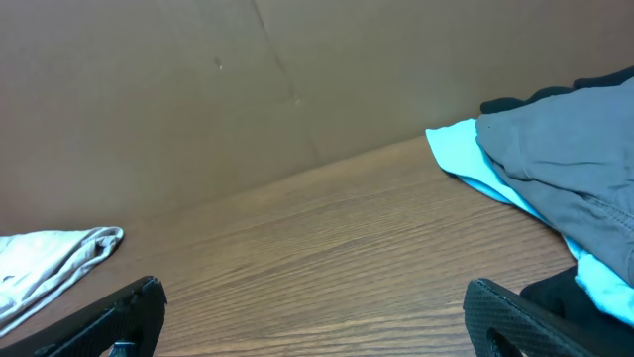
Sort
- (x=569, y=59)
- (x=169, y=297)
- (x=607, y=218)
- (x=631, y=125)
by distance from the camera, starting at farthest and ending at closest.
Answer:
1. (x=569, y=59)
2. (x=169, y=297)
3. (x=631, y=125)
4. (x=607, y=218)

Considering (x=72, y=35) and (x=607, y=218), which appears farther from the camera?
(x=72, y=35)

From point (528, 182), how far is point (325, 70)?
1.196 feet

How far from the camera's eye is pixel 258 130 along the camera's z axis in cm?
62.6

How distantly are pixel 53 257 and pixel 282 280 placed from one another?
1.682 ft

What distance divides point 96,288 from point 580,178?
0.692 meters

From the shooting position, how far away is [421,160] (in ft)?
1.718

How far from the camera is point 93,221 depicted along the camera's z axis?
2.497 feet

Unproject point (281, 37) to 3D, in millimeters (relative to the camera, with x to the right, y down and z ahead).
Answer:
(-55, -237, 542)

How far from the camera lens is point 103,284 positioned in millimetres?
550

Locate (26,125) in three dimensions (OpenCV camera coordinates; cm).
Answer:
(-58.1, -10.5, 64.2)

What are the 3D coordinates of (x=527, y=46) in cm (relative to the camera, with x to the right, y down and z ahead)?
(35.4, -21.7, 52.8)

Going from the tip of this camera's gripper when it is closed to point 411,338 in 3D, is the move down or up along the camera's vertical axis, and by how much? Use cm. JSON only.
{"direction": "down", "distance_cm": 10.1}

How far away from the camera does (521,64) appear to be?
1.779ft

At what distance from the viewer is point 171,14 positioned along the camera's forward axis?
53.1 centimetres

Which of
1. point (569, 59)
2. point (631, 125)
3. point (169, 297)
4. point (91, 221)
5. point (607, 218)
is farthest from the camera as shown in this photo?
point (91, 221)

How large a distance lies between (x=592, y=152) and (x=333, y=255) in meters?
0.288

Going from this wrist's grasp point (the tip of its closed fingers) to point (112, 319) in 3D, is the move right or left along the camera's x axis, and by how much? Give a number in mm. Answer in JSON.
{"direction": "left", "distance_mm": 45}

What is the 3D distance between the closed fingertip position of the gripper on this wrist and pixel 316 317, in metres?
0.254

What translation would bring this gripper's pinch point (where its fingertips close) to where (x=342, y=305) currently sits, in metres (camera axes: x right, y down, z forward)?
(0.029, 0.096, 0.231)

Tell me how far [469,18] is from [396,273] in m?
0.430

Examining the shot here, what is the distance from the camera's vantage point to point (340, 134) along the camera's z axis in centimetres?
62.1

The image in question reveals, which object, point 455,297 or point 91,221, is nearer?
point 455,297

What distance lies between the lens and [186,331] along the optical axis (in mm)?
374

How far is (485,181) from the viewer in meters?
0.392

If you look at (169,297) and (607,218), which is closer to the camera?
(607,218)

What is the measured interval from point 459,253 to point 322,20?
1.355ft
